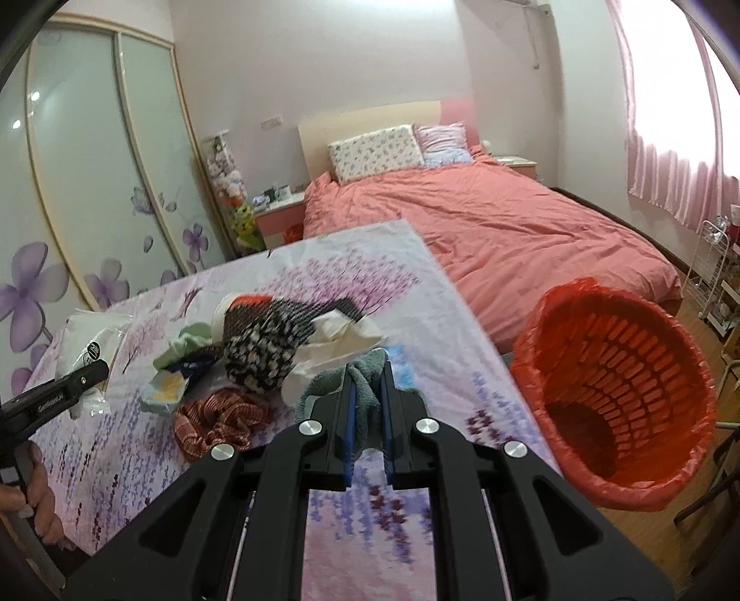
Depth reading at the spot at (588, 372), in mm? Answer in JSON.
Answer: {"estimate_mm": 344}
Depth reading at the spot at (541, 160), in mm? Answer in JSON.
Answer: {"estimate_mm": 2334}
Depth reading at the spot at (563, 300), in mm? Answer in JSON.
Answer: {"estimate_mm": 282}
